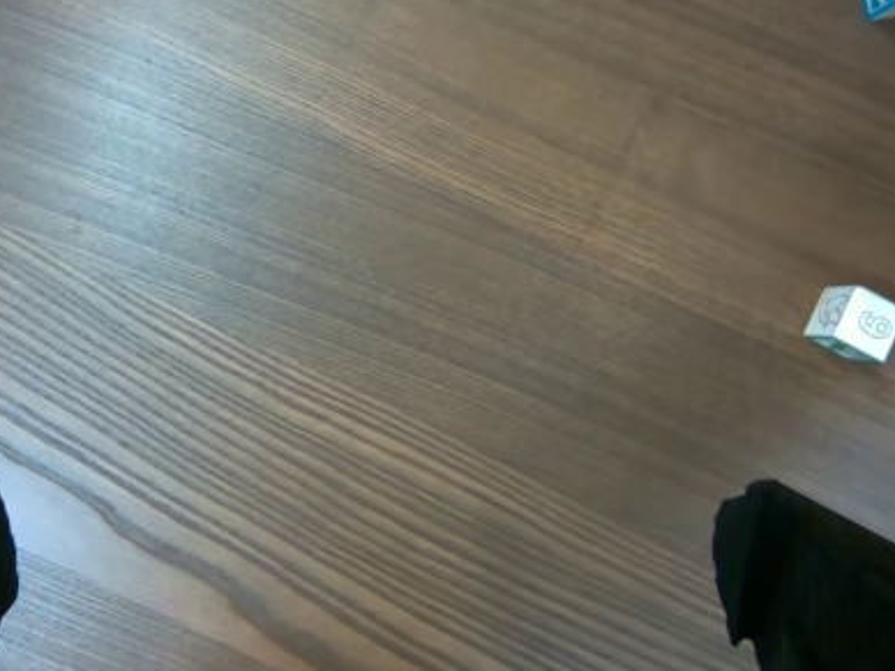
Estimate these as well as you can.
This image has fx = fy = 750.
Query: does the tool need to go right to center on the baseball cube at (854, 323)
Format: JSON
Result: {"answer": true}
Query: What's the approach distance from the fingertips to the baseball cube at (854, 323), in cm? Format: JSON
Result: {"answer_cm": 25.9}
